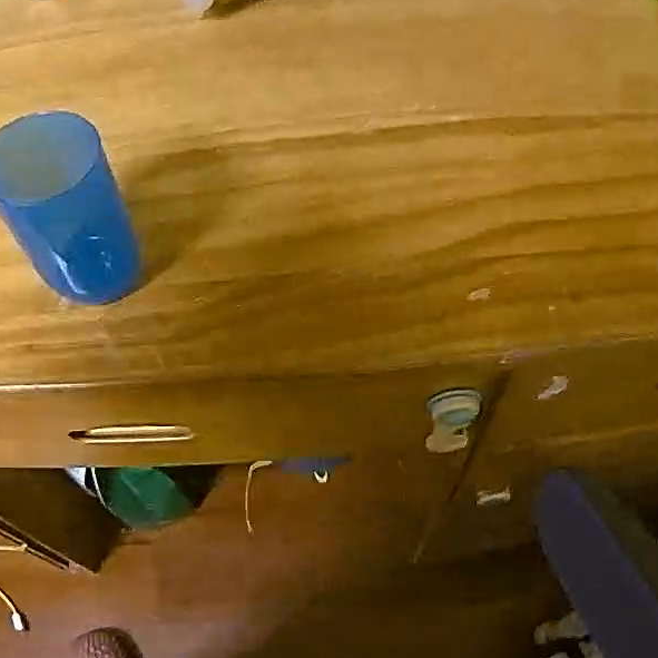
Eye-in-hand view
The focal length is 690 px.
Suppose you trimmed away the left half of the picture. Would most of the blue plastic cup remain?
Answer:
no
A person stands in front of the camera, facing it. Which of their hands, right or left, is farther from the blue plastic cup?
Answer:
left
